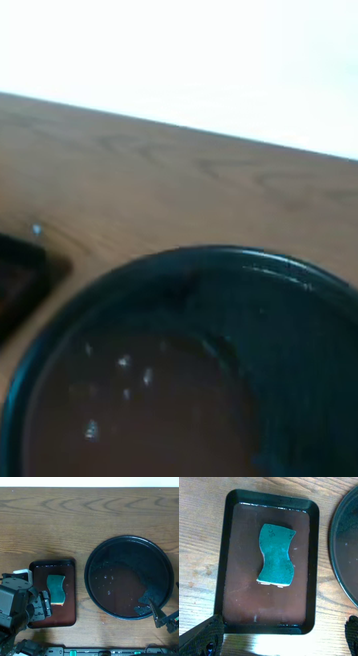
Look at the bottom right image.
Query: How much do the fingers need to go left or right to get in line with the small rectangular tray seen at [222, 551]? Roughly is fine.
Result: left 0.12 meters
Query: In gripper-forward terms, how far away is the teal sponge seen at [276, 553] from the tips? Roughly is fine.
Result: about 0.22 meters
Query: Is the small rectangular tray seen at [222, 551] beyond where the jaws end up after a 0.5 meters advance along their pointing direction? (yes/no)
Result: no
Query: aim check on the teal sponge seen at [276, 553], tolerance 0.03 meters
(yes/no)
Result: no
